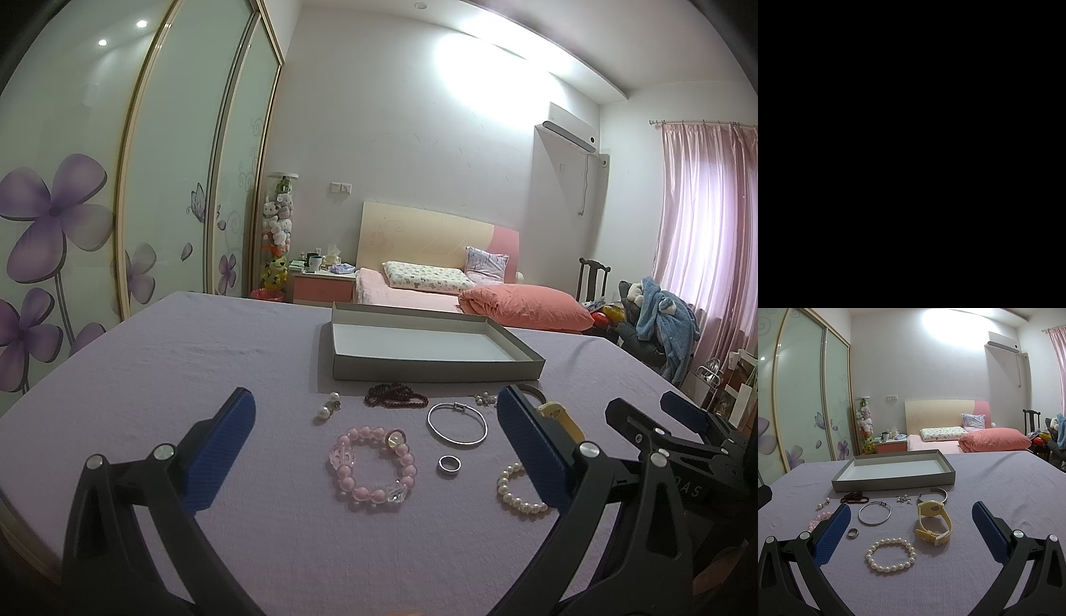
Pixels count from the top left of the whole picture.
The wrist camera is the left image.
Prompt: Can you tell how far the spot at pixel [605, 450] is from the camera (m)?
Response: 0.242 metres.

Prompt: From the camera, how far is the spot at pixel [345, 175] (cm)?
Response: 218.6 centimetres.

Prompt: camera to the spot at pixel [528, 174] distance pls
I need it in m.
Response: 2.342 metres.

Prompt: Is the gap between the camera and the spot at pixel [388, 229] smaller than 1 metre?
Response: No.

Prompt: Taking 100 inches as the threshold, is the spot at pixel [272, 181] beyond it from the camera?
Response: No.

